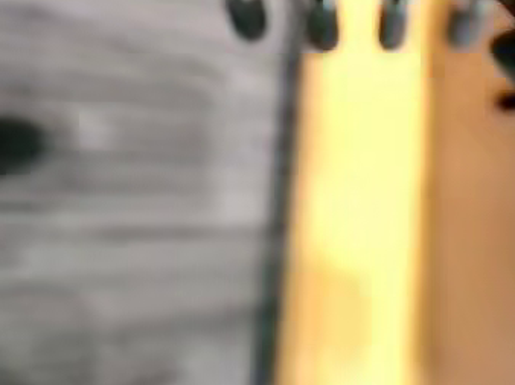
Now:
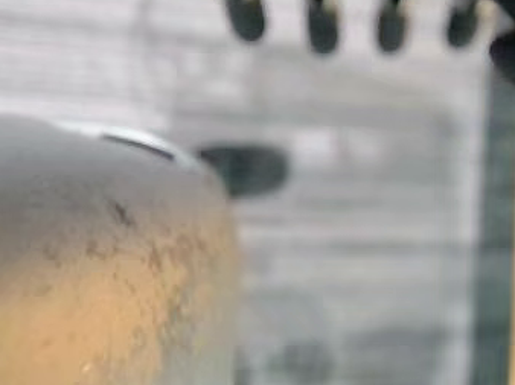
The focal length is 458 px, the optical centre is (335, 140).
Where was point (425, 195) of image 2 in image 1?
[211, 180]
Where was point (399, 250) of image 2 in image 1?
[180, 235]
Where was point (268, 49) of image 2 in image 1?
[27, 12]
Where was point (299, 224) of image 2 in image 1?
[60, 210]
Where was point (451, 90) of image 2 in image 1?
[242, 77]
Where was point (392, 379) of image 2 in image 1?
[166, 367]
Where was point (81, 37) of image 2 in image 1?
out of view
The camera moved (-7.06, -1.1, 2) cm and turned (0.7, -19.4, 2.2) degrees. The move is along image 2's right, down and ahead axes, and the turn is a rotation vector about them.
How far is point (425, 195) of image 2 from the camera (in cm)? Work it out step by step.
Match in image 1: (211, 180)
Lens distortion: small
With the camera's turn undone = (211, 180) rotated by (-0.7, 19.4, -2.2) degrees = (371, 186)
Parallax in x = 371 - 425 = -54 px
Pixels from centre = 371 - 335 = 36 px
Depth = (focal length * move right - pixels from centre * move ahead) / parallax = (458 * (-7.06) - 36 * 2) / (-54) = (-3233.48 - 72) / (-54) = -3305.48 / (-54) = 61.2 cm
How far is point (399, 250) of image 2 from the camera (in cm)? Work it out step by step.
Match in image 1: (180, 235)
Lens distortion: small
With the camera's turn undone = (180, 235) rotated by (-0.7, 19.4, -2.2) degrees = (344, 239)
Parallax in x = 344 - 399 = -55 px
Pixels from centre = 344 - 335 = 9 px
Depth = (focal length * move right - pixels from centre * move ahead) / parallax = (458 * (-7.06) - 9 * 2) / (-55) = (-3233.48 - 18) / (-55) = -3251.48 / (-55) = 59.1 cm
